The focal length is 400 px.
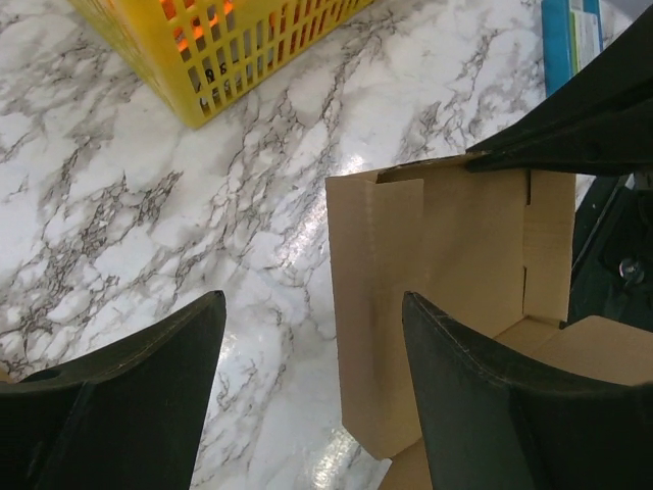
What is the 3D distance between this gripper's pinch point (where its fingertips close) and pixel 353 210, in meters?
0.043

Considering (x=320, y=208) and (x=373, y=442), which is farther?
(x=320, y=208)

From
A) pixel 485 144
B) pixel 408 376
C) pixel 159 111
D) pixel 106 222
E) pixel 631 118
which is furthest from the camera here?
pixel 159 111

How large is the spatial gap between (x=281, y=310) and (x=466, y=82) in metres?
0.355

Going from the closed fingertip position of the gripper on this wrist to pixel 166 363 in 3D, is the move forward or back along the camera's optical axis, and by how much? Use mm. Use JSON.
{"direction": "back", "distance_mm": 52}

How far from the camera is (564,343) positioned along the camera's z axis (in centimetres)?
28.4

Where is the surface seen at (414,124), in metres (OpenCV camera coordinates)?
(0.100, -0.147, 0.465)

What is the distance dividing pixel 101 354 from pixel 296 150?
373 mm

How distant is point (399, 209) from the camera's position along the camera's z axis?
16.5cm

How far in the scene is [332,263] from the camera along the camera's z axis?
190mm

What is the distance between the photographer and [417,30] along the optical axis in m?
0.496

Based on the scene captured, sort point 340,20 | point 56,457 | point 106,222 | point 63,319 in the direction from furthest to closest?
point 340,20
point 106,222
point 63,319
point 56,457

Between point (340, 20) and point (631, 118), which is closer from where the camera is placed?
point (631, 118)

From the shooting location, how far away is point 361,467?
1.228 feet

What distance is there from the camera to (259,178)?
0.424m

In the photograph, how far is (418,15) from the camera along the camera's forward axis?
501mm

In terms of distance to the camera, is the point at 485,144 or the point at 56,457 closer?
the point at 56,457

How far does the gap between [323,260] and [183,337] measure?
1.012 feet

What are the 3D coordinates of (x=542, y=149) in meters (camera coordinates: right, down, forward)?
(0.100, -0.047, 0.187)

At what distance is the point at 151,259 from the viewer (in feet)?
1.280

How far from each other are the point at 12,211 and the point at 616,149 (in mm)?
477

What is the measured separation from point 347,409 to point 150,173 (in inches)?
12.81

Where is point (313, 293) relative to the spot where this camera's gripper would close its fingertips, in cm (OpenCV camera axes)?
(-0.9, 2.5, 25.5)

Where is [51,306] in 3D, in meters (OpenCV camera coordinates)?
(-0.259, 0.053, 0.368)

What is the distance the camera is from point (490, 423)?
0.069 meters

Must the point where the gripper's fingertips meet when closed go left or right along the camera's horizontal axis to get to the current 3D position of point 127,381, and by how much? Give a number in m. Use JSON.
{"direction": "left", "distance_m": 0.034}

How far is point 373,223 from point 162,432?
0.334 ft
